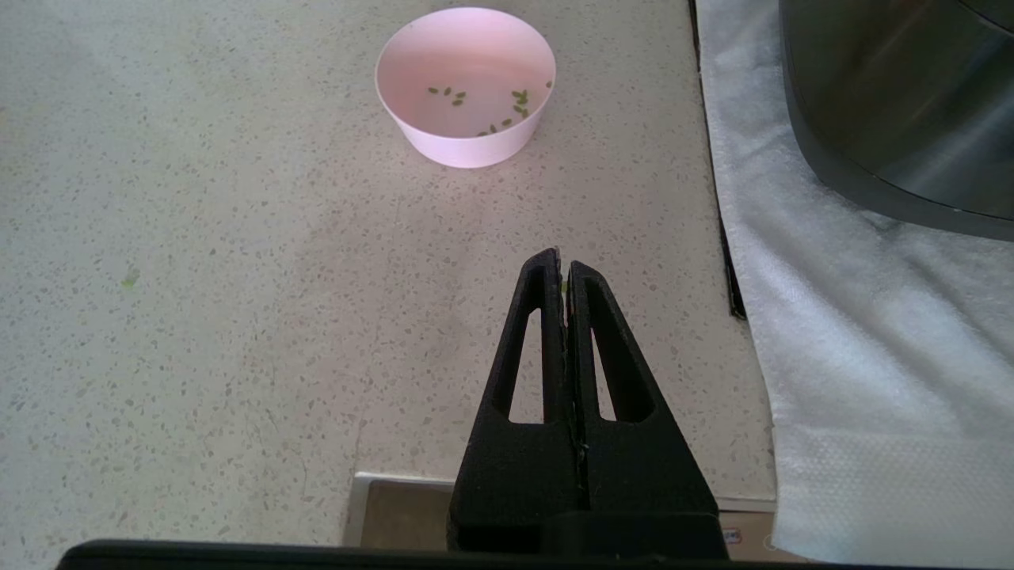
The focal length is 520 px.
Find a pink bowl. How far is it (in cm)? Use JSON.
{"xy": [465, 84], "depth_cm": 39.5}
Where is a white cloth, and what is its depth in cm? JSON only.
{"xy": [855, 333], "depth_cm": 30.5}
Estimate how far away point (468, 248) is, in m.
0.338
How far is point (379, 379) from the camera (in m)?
0.302
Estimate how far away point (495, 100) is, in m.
0.389
